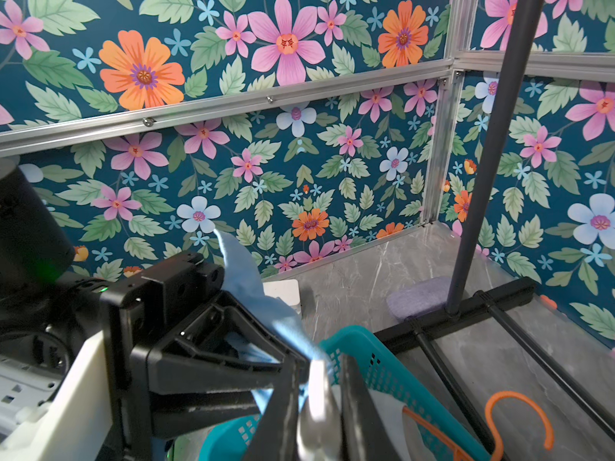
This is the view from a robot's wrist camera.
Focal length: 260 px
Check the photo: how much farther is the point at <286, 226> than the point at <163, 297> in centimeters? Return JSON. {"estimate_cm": 52.0}
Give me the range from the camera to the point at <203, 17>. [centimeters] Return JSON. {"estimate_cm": 41.4}
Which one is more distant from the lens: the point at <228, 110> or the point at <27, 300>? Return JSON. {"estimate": "point at <228, 110>"}
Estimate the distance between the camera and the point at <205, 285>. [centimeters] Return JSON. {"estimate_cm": 17.1}
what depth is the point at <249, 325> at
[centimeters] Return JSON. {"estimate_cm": 16.9}
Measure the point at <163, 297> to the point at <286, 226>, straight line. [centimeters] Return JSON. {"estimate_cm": 52.3}
